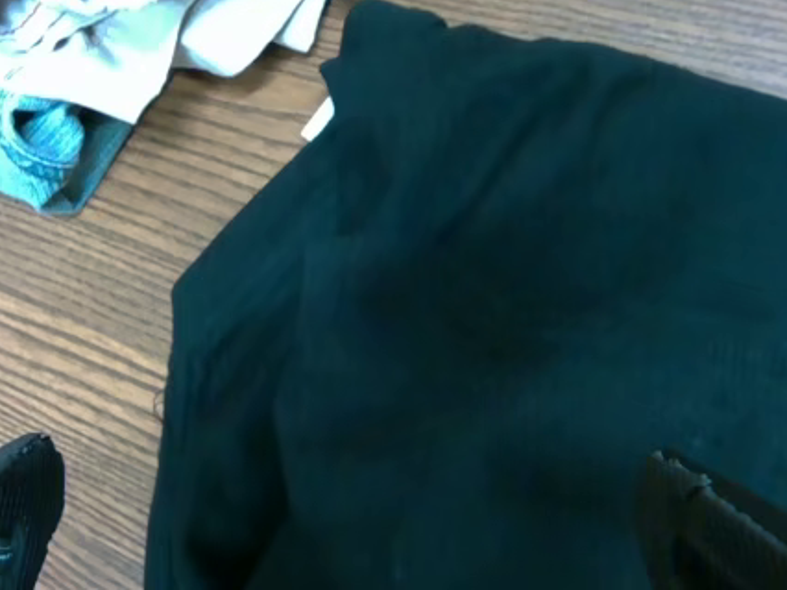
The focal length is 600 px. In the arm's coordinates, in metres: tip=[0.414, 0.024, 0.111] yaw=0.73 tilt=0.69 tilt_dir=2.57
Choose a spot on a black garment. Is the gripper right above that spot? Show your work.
Black garment: pixel (582, 263)
Going straight down, the gripper lands at: (420, 425)
Gap right in the image ~ 0.055 m
Gap up in the image ~ 0.054 m
Image right, in the arm's axes = (cos(yaw), sin(yaw)) = (cos(0.73), sin(0.73)) = (0.745, 0.667)
Image up, in the arm's axes = (-sin(yaw), cos(yaw)) = (-0.667, 0.745)
Move = gap right * image right + gap up * image up = 0.055 * (0.745, 0.667) + 0.054 * (-0.667, 0.745) = (0.005, 0.077) m
Target = tip + move = (0.414, 0.024) + (0.005, 0.077) = (0.419, 0.101) m
Length of the move = sqrt(0.005**2 + 0.077**2) = 0.077 m
Lined up (within 0.02 m)? 0.077 >= 0.02, so no
